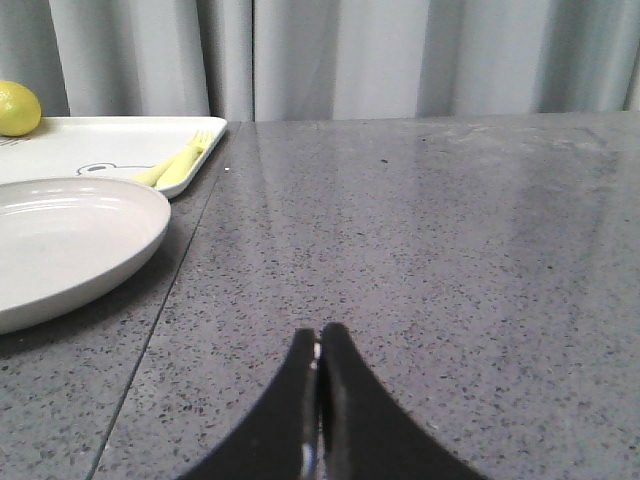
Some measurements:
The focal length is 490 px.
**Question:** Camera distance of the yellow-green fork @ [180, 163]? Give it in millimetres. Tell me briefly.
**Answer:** The yellow-green fork @ [180, 163] has a depth from the camera of 476 mm.

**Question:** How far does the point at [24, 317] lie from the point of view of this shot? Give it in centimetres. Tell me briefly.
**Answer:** The range from the camera to the point at [24, 317] is 24.1 cm.

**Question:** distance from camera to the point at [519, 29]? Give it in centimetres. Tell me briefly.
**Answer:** Measured from the camera, the point at [519, 29] is 67.1 cm away.

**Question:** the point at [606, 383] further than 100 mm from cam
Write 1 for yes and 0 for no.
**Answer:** 1

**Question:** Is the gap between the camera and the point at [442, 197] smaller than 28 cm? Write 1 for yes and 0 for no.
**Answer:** 0

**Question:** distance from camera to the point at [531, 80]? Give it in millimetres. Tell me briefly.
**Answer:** The point at [531, 80] lies at roughly 698 mm from the camera.

